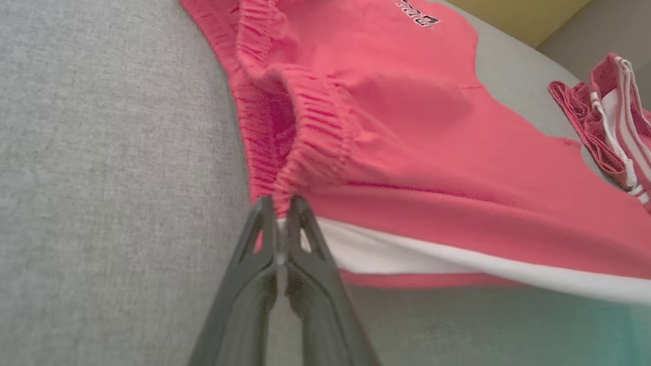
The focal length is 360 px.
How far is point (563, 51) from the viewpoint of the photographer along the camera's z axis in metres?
0.81

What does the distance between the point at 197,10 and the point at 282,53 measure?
0.06 m

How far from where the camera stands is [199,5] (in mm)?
188

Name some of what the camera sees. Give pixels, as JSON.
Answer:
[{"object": "gathered waistband", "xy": [315, 130]}]

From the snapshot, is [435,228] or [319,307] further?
[435,228]

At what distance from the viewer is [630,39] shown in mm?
724

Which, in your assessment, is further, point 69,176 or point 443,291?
point 443,291

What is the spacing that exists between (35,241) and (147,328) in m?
0.05

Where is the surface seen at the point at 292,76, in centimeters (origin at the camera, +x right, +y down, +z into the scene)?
(-1.2, -3.7, 12.4)

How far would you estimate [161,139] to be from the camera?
0.480 feet

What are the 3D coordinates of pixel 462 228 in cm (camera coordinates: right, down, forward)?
(5.2, 1.7, 14.5)

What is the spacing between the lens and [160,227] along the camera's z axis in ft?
0.43

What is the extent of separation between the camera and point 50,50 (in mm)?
137

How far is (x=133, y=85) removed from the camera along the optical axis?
15.1 cm

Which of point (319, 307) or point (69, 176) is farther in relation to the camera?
point (69, 176)

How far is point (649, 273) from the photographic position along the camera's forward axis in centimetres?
19.3

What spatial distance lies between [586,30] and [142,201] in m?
0.94

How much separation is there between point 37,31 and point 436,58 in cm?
25.4
